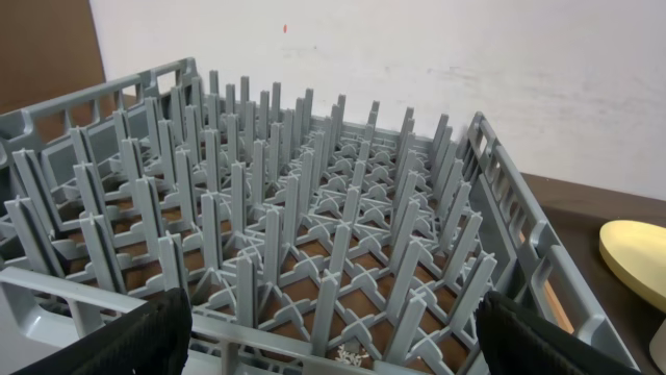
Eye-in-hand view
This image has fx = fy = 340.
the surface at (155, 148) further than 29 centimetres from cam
Yes
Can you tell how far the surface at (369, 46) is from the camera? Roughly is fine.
It's about 54 centimetres away.
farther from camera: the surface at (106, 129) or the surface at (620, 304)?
It would be the surface at (106, 129).
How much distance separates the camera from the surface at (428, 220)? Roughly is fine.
Approximately 40 centimetres.
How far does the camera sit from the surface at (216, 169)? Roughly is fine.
Approximately 39 centimetres.
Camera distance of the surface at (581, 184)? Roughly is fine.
Around 58 centimetres.
